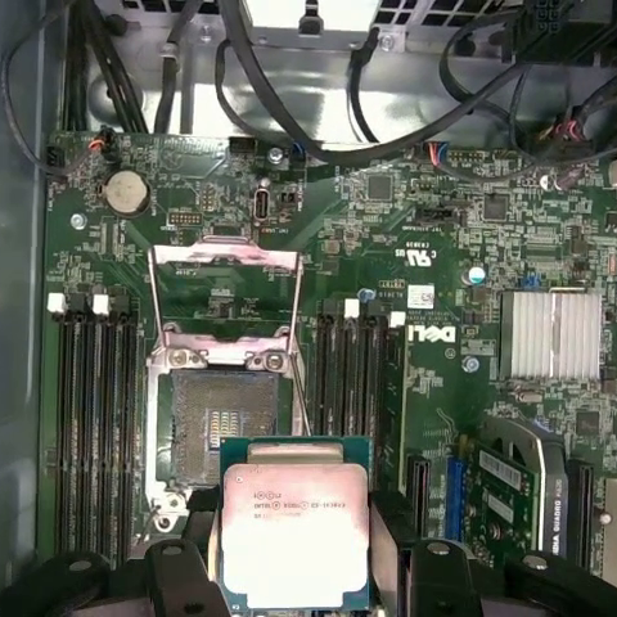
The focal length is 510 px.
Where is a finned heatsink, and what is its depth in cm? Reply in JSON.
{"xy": [552, 334], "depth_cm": 24.3}
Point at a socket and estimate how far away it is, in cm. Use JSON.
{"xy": [225, 413], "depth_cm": 24.8}
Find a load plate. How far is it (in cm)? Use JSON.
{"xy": [264, 257], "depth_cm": 20.3}
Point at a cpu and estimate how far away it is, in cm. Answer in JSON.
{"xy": [298, 534], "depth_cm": 14.5}
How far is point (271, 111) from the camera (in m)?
0.203
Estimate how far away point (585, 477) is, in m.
0.251
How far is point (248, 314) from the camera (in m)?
0.251
